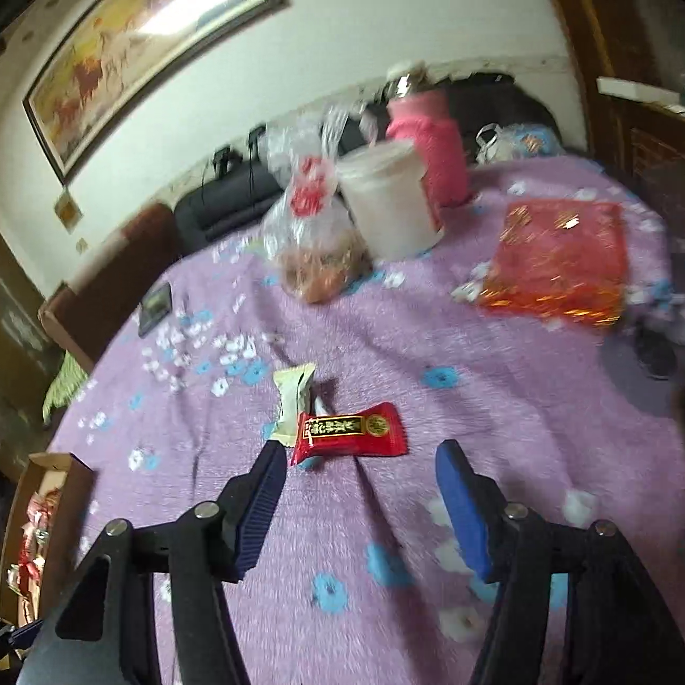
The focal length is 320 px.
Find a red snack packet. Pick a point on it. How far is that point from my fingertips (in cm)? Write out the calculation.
Where the fingertips would meet: at (362, 452), depth: about 12.9 cm
Red snack packet: at (374, 431), depth: about 18.3 cm
Forward = object depth - fingertip depth = 18.3 - 12.9 = 5.4 cm
Right of the fingertips: about 0.8 cm
Down from the fingertips: about 0.3 cm
Distance = sqrt(forward^2 + right^2 + down^2) = sqrt(5.4^2 + 0.8^2 + 0.3^2) = 5.5 cm
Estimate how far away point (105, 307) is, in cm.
113.6
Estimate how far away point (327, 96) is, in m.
1.102
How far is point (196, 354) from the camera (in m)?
0.331
